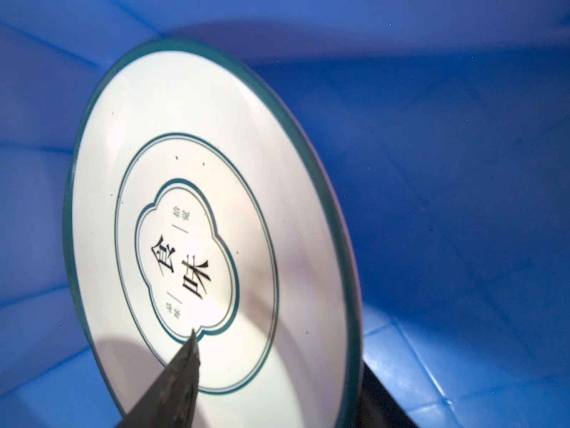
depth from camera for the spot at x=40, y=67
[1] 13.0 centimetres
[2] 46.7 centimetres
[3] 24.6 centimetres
[1] 13.0 centimetres
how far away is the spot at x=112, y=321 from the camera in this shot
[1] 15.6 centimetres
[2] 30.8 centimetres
[1] 15.6 centimetres
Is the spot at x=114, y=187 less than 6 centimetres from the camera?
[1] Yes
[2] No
[2] No
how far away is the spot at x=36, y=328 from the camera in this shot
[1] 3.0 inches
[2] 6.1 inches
[2] 6.1 inches
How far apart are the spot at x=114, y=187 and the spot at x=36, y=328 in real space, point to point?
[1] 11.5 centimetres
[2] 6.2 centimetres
[1] 11.5 centimetres
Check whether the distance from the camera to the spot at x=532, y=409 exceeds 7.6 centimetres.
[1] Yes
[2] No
[1] Yes
